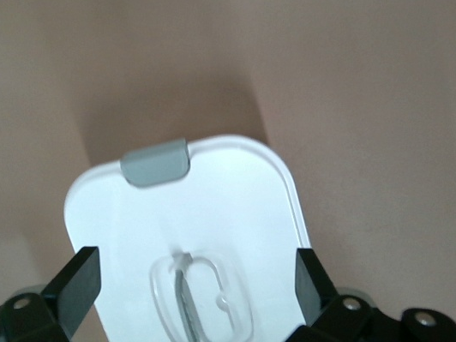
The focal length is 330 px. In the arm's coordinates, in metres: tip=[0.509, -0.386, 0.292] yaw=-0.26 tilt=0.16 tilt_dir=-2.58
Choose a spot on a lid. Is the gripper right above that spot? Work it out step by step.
Lid: at (195, 226)
Going straight down, the gripper lands at: (223, 177)
Gap right in the picture: about -0.028 m
Gap up in the picture: about -0.051 m
Picture right, in the arm's axes = (cos(yaw), sin(yaw)) = (cos(-0.26), sin(-0.26)) = (0.966, -0.257)
Picture up, in the arm's axes = (-sin(yaw), cos(yaw)) = (0.257, 0.966)
Move = gap right * picture right + gap up * picture up = -0.028 * (0.966, -0.257) + (-0.051) * (0.257, 0.966) = (-0.040, -0.042) m
New position = tip + move = (0.509, -0.386) + (-0.040, -0.042) = (0.469, -0.428) m
Distance to move = sqrt((-0.040)^2 + (-0.042)^2) = 0.058 m
Lined up (within 0.02 m)? 0.058 >= 0.02, so no
